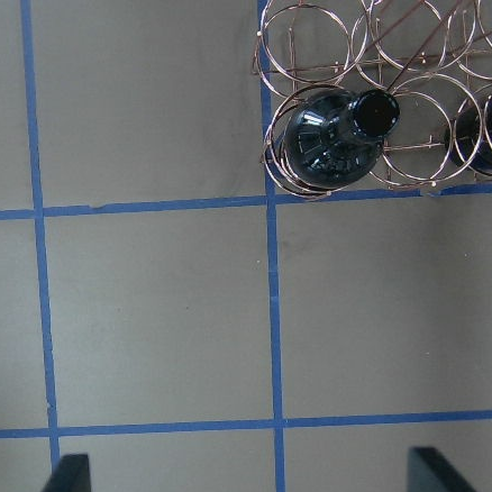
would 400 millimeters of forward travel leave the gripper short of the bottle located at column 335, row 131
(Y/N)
N

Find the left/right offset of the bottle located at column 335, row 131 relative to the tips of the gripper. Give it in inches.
2.8 right

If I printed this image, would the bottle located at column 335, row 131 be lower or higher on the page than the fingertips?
higher

